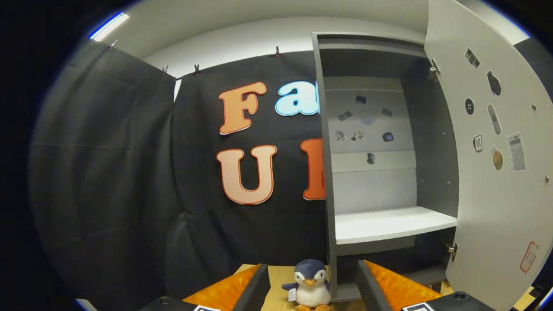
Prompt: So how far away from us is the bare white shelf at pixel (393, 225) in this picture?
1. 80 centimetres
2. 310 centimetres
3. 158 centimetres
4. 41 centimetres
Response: 4

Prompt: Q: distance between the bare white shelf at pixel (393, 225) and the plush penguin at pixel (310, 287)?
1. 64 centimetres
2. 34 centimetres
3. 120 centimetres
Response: 2

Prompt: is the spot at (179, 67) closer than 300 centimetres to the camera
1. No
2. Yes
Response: 2

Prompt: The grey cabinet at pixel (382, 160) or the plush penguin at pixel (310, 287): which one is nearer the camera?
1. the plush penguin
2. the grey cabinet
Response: 1

